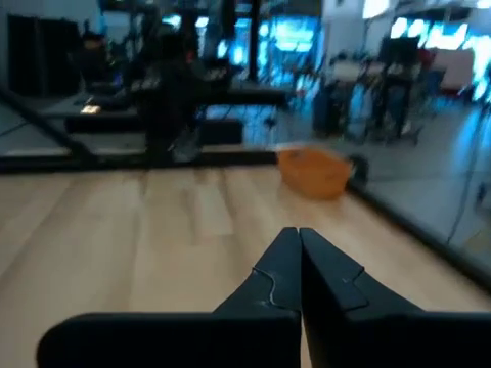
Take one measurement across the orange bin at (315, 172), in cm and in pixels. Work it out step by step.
True span ≈ 13.3 cm
Edges: (281, 173), (350, 173)
Span in the image = 350 − 281 = 69 px
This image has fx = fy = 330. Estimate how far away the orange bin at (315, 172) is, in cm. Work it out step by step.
Depth = focal length × true span / span in the image = 330 × 13.3 / 69 = 63.6 cm
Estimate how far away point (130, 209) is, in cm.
53.4
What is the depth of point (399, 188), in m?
3.117
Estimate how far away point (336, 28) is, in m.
4.883
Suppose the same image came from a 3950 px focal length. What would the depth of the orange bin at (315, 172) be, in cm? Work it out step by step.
Depth = focal length × true span / span in the image = 3950 × 13.3 / 69 = 761.4 cm
